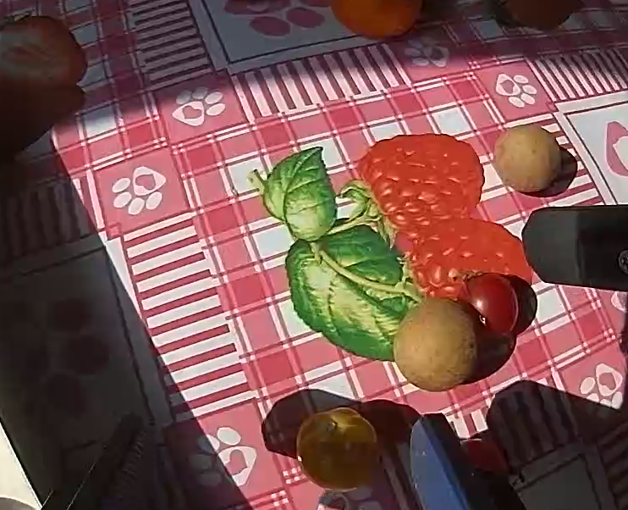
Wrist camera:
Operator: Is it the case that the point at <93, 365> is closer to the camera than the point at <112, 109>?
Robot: yes
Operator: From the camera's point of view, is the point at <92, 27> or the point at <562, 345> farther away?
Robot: the point at <92, 27>
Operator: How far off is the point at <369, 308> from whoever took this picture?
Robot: 6.5 inches
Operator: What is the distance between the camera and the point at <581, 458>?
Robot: 5.9 inches
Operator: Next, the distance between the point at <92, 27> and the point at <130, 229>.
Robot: 4.1 inches
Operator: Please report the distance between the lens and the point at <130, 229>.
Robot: 6.6 inches
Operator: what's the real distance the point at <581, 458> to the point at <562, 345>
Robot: 1.6 inches
